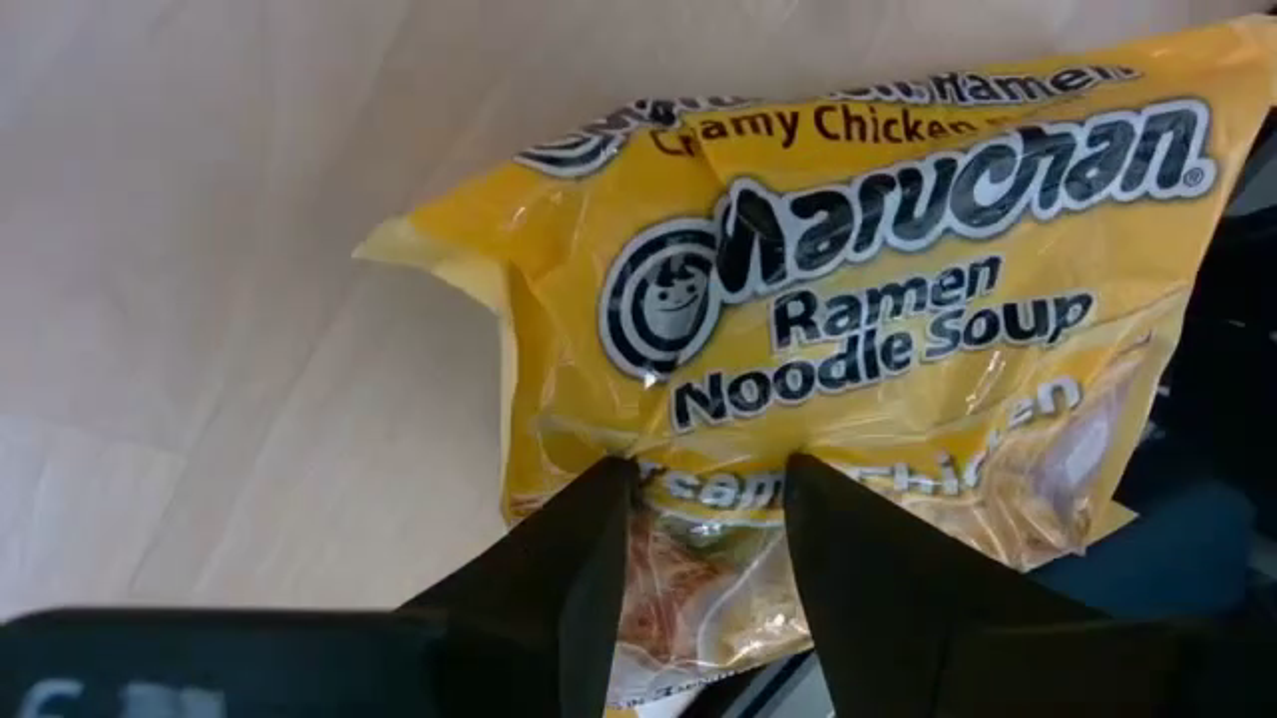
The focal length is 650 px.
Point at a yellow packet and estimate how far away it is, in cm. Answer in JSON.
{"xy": [839, 340], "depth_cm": 9.5}
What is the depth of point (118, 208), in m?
0.081
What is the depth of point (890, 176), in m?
0.086
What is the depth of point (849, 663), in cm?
8.0
